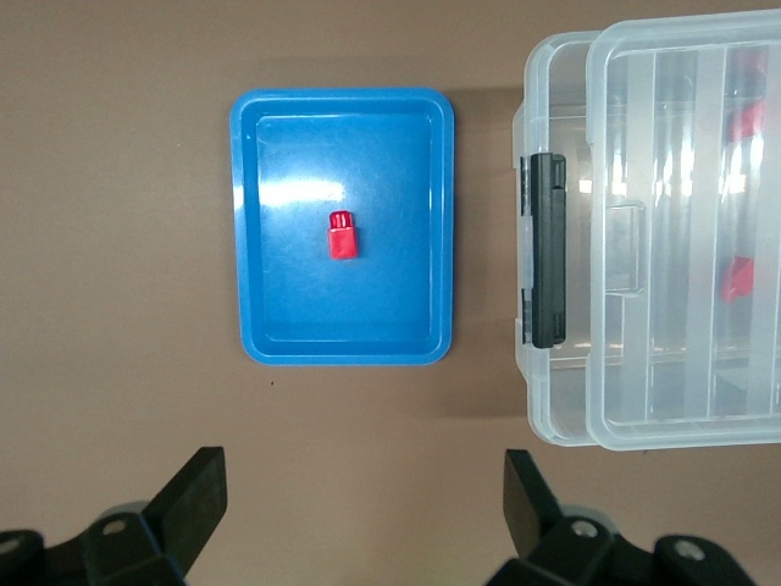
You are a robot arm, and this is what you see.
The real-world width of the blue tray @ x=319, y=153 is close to 262 mm.
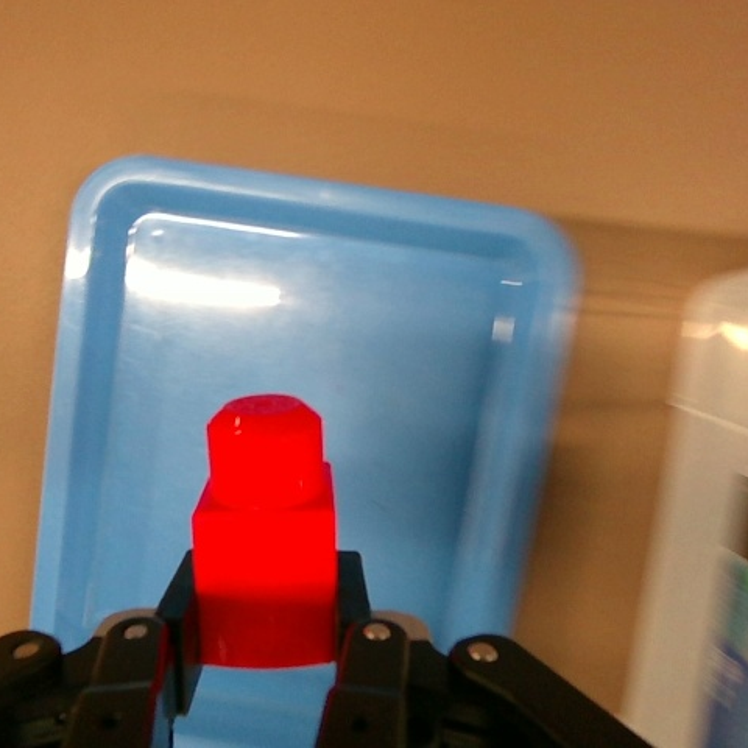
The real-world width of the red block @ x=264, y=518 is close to 30 mm.
